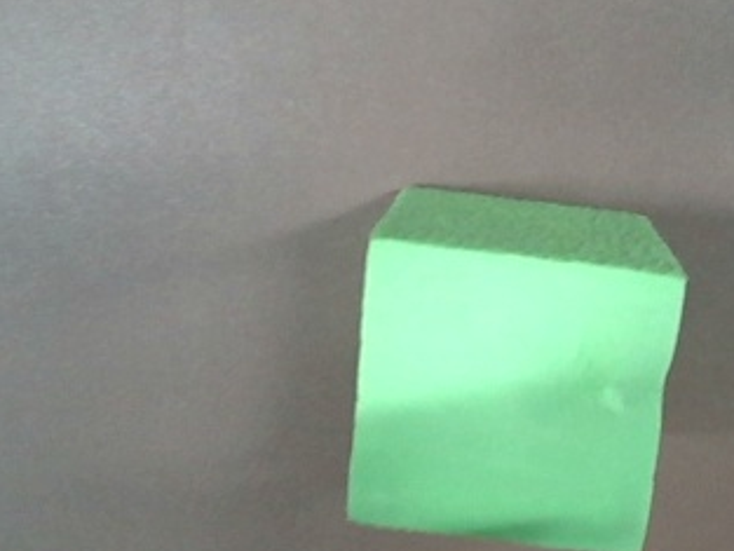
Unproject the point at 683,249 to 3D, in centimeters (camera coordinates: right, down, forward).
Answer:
(7.9, -0.6, 22.1)

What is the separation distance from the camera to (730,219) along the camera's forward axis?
0.218 metres

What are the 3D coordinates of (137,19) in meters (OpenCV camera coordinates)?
(-0.055, -0.062, 0.229)

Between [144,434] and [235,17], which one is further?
[144,434]

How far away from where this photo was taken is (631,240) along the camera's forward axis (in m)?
0.191

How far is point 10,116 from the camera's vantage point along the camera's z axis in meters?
0.239

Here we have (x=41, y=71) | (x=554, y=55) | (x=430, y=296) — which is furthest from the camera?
(x=41, y=71)

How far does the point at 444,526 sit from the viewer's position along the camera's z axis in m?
0.183

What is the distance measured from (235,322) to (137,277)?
0.028 metres

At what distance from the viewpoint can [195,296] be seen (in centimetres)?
24.3

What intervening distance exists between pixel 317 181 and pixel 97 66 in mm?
61

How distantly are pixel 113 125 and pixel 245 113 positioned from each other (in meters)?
0.034

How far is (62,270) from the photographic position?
0.247 meters

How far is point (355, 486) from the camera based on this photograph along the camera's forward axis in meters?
0.183

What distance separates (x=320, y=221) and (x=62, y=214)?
0.067 m

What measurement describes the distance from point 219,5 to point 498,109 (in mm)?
72

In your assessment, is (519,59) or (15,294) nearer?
(519,59)

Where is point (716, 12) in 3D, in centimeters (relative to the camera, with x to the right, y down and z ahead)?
(8.2, -6.2, 20.7)

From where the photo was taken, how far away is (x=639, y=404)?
0.171m

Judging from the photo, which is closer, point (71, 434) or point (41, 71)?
point (41, 71)

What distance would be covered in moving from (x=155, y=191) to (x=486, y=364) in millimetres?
107

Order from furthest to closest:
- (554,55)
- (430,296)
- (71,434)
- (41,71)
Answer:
(71,434)
(41,71)
(554,55)
(430,296)

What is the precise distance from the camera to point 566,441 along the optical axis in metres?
0.175
